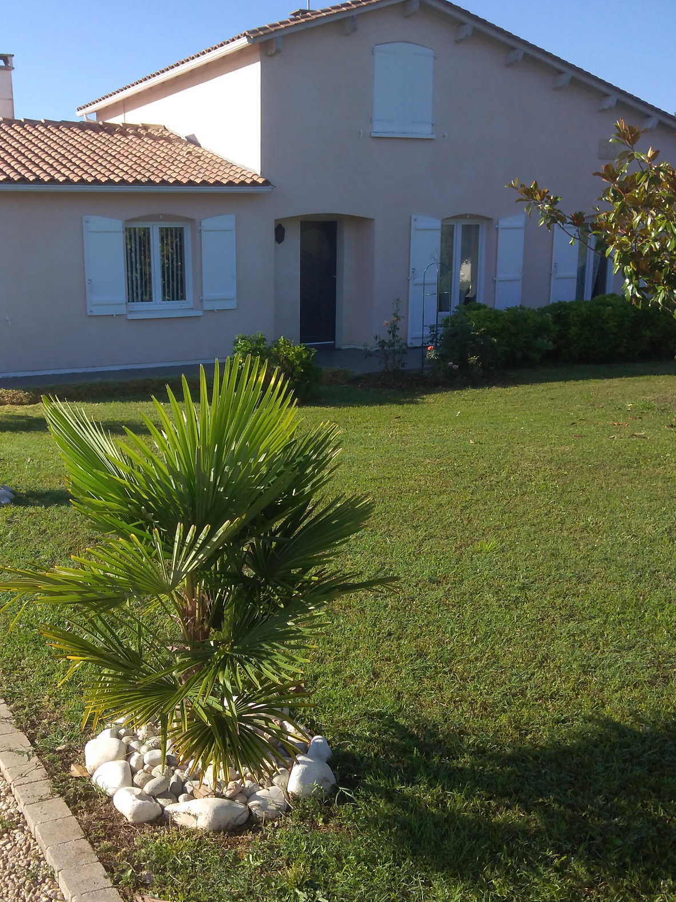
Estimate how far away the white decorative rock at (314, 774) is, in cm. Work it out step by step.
Edge pixels: (287, 783), (335, 783)
Physical span ≈ 15.1 cm
Span in pixels = 335 - 287 = 48 px
Focal length ≈ 920 px
Depth = focal length · physical span / span in pixels = 920 · 15.1 / 48 = 289.4 cm
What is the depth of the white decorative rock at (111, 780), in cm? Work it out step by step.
Edge pixels: (91, 778), (132, 778)
Physical span ≈ 13.0 cm
Span in pixels = 132 - 91 = 41 px
Depth = focal length · physical span / span in pixels = 920 · 13.0 / 41 = 291.7 cm
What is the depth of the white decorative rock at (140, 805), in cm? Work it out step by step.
Edge pixels: (119, 788), (152, 820)
Physical span ≈ 13.8 cm
Span in pixels = √((152 - 119)² + (820 - 788)²) = 46 px
Depth = focal length · physical span / span in pixels = 920 · 13.8 / 46 = 276.0 cm
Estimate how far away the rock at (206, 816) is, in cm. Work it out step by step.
Edge pixels: (164, 811), (249, 816)
Physical span ≈ 28.5 cm
Span in pixels = √((249 - 164)² + (816 - 811)²) = 85 px
Depth = focal length · physical span / span in pixels = 920 · 28.5 / 85 = 308.5 cm
